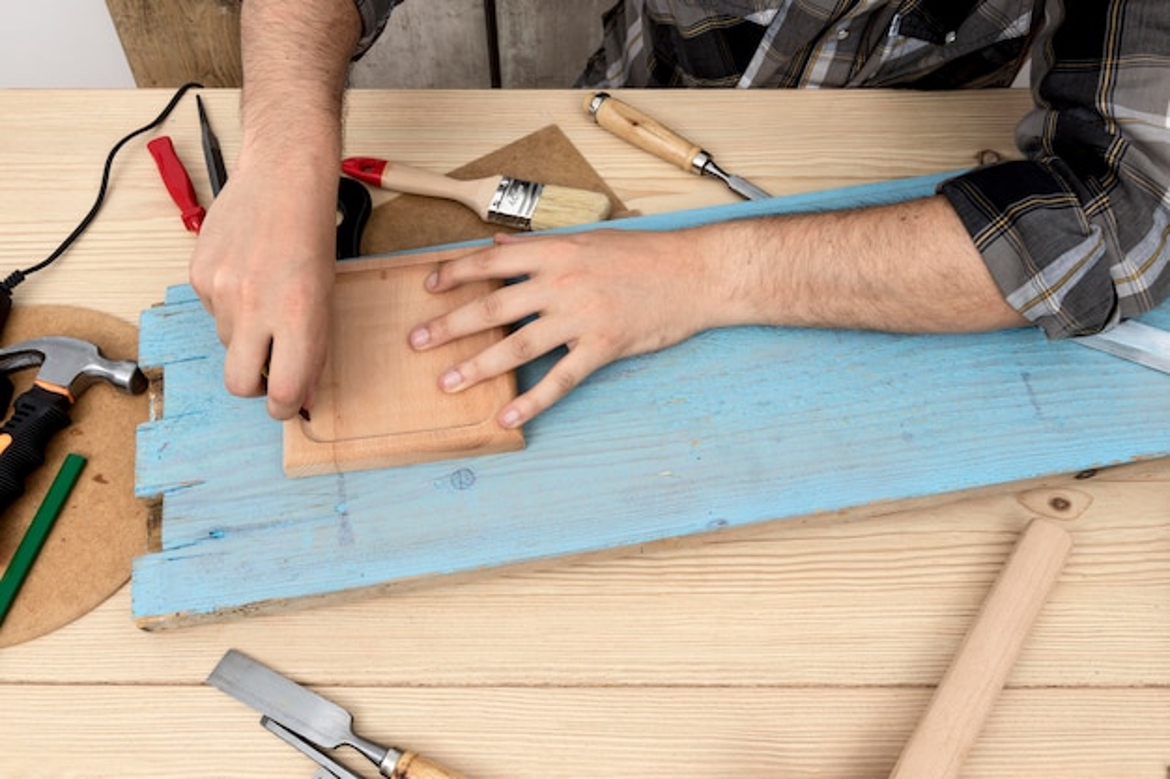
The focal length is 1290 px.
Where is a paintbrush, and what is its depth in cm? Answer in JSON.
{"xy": [488, 195], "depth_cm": 88.9}
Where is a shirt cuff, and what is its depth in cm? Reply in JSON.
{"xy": [1038, 245], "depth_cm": 79.7}
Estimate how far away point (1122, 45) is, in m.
0.79
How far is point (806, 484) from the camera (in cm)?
76.9
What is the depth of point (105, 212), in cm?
90.2
